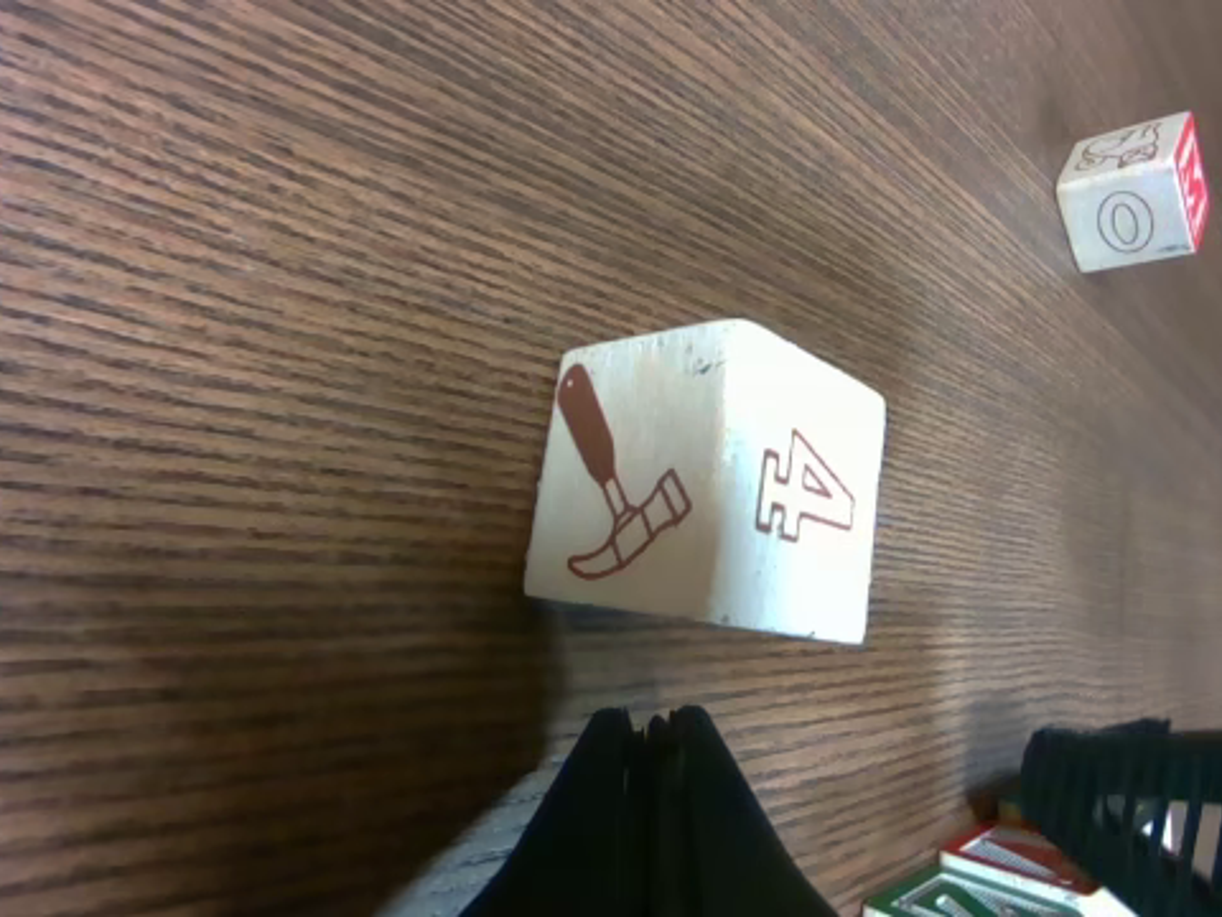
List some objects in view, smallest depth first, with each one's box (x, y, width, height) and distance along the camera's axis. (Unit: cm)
1. white wooden block: [524, 321, 362, 323]; 8.1 cm
2. white wooden block: [1057, 112, 152, 161]; 22.5 cm

